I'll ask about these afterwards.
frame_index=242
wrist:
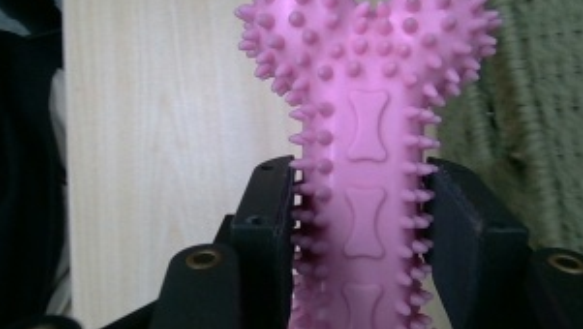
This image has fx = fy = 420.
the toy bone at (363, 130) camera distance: 75 millimetres
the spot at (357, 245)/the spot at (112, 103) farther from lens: The spot at (112, 103)
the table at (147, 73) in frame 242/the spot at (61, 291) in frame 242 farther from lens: The spot at (61, 291) in frame 242
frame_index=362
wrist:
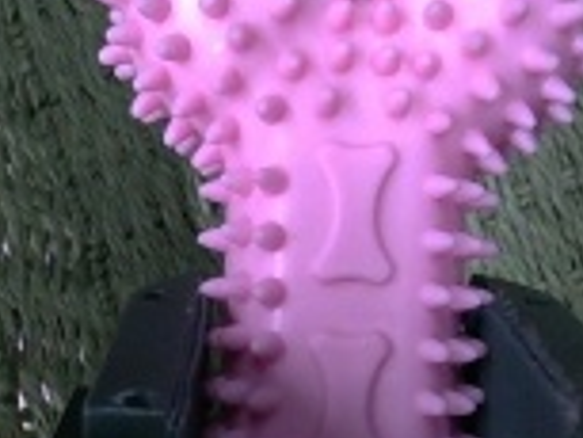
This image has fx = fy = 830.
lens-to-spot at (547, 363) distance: 75 millimetres
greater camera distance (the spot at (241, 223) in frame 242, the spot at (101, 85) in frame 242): The spot at (101, 85) in frame 242
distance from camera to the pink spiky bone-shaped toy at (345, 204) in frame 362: 75 millimetres
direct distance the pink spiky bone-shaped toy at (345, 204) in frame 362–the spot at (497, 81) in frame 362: 17 millimetres
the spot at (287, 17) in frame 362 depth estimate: 76 millimetres
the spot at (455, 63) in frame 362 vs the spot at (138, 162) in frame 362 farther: The spot at (138, 162) in frame 362
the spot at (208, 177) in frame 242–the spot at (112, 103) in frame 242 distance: 85 millimetres
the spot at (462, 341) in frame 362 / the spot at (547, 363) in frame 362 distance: 8 millimetres
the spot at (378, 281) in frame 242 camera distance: 74 millimetres
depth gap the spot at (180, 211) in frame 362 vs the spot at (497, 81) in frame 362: 143 millimetres
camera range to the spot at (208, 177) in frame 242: 269 millimetres
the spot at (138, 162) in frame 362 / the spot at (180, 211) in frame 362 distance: 18 millimetres
